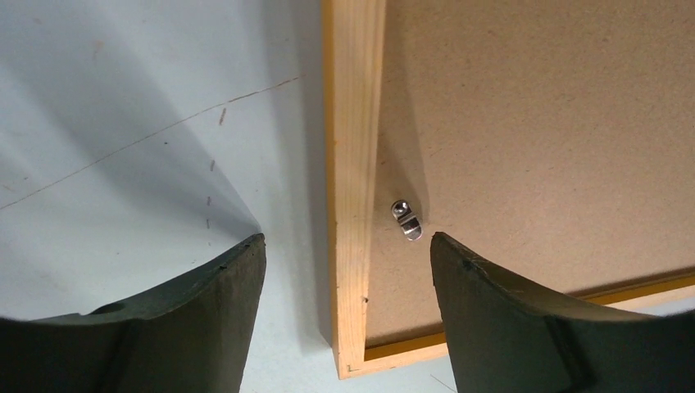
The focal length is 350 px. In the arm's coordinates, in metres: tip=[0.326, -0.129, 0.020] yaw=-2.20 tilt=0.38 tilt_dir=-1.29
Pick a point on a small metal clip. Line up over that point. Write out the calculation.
Small metal clip: pixel (406, 222)
Going straight down, the gripper lands at: (346, 242)
Offset right in the image ≈ 0.028 m
Offset up in the image ≈ 0.002 m
Image right, in the arm's axes = (cos(yaw), sin(yaw)) = (cos(-2.20), sin(-2.20)) = (-0.589, -0.808)
Image up, in the arm's axes = (-sin(yaw), cos(yaw)) = (0.808, -0.589)
Move = offset right × image right + offset up × image up = 0.028 × (-0.589, -0.808) + 0.002 × (0.808, -0.589) = (-0.015, -0.024) m
New position = tip + move = (0.326, -0.129) + (-0.015, -0.024) = (0.311, -0.153) m
Length of the move = √((-0.015)² + (-0.024)²) = 0.028 m
Already lined up (within 0.02 m)? 0.028 ≥ 0.02, so no
